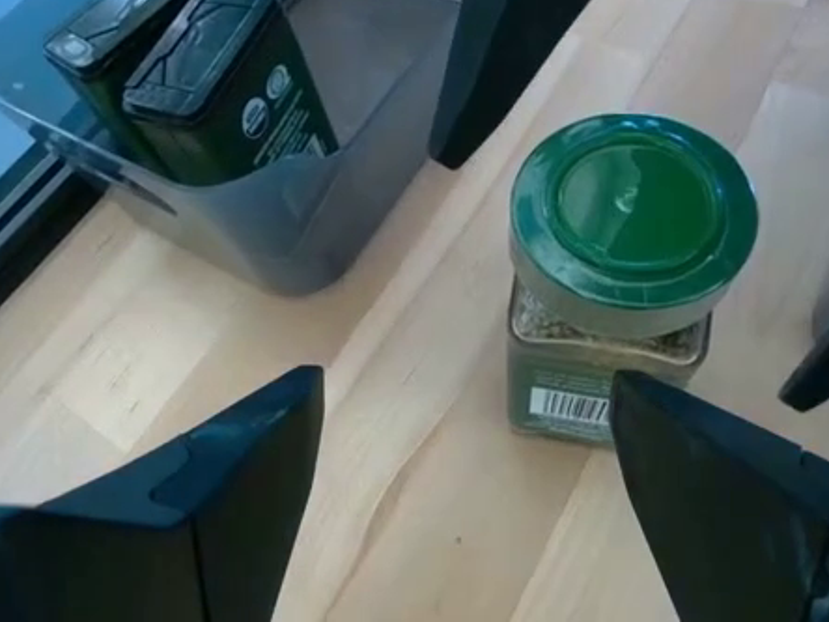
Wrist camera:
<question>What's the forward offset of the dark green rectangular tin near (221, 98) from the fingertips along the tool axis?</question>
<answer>9.6cm.</answer>
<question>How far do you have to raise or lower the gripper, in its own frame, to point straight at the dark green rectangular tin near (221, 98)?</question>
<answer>Up: 4.8cm.</answer>
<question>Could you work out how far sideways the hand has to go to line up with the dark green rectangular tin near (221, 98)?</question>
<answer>Left: 6.7cm.</answer>
